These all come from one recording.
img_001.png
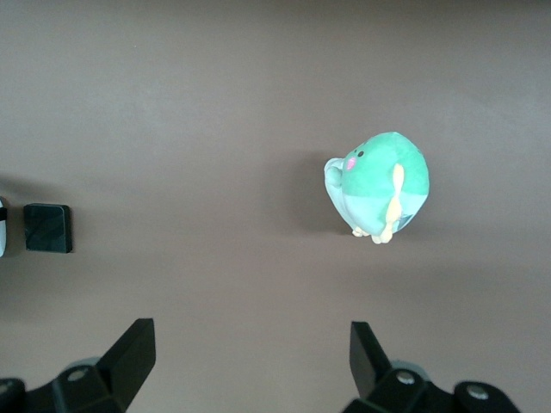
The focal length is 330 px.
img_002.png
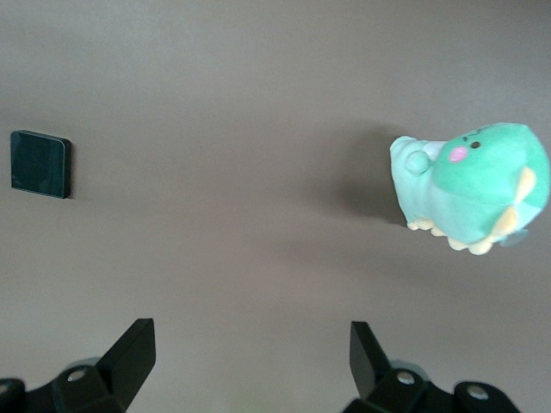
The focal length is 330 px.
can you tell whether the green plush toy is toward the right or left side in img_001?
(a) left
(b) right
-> (b) right
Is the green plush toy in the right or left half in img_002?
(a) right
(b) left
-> (a) right
